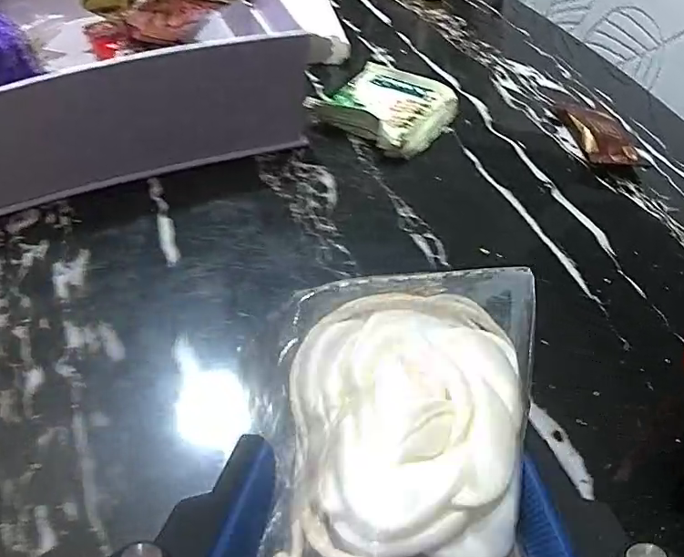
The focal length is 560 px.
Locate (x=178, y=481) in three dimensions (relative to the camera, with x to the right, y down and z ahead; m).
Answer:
(-0.046, 0.056, 0.145)

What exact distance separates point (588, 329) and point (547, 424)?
4.9 cm

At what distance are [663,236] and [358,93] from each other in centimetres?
17.1

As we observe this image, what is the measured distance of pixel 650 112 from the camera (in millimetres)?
338

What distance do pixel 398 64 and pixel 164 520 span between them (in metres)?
0.287

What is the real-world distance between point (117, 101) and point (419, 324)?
156mm

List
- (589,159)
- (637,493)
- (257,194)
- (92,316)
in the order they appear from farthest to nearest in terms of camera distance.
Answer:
(589,159)
(257,194)
(92,316)
(637,493)

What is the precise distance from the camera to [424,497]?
94 mm

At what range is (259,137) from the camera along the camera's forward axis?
0.796 ft

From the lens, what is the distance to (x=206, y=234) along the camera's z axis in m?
0.211

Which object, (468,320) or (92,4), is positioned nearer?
(468,320)

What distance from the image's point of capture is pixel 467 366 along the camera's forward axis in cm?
11.2

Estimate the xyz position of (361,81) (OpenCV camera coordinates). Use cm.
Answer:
(0.9, -10.7, 29.1)

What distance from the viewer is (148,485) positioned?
14.3 centimetres

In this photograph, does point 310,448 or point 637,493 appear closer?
point 310,448

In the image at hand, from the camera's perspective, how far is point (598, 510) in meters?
0.084

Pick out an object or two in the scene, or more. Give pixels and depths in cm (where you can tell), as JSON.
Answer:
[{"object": "clear bag", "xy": [409, 510]}, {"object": "purple box", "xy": [72, 118], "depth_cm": 19.7}]

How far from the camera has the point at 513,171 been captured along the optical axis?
25.9 centimetres
